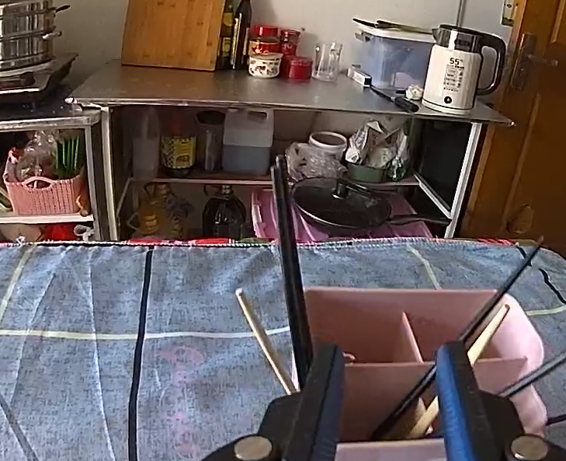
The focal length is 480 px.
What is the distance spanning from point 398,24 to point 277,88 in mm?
453

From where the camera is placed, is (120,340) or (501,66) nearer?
(120,340)

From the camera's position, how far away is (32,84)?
40.30 inches

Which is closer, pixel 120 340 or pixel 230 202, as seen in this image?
pixel 120 340

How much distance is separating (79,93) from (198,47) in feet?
1.480

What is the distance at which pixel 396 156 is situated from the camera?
158.2 cm

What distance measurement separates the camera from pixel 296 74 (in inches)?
55.82

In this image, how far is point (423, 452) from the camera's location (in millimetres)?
230

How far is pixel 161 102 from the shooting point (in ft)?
3.557

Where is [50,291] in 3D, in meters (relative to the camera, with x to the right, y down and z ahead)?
(-0.254, 0.063, 0.470)

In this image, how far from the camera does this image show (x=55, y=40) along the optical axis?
4.442 feet

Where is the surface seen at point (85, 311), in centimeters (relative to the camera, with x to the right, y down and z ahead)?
(-20.4, 7.9, 45.4)

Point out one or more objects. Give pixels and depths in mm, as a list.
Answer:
- pink holder (503, 345): 284 mm

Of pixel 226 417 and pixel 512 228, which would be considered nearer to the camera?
pixel 226 417

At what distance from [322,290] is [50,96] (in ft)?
3.766

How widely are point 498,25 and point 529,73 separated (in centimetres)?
39.0

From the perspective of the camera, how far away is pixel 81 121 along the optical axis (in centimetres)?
103.8

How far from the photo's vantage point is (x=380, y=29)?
1.294m
